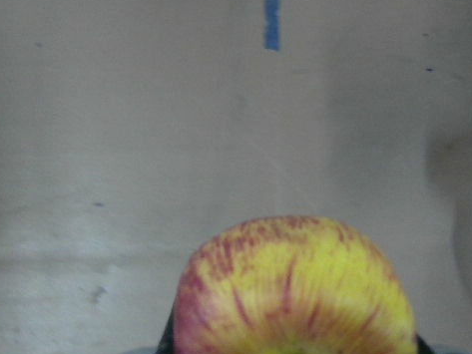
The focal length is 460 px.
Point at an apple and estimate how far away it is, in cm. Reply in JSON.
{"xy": [291, 302], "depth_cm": 11.2}
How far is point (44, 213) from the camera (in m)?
0.306
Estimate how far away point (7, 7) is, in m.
0.298
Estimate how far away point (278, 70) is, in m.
0.310
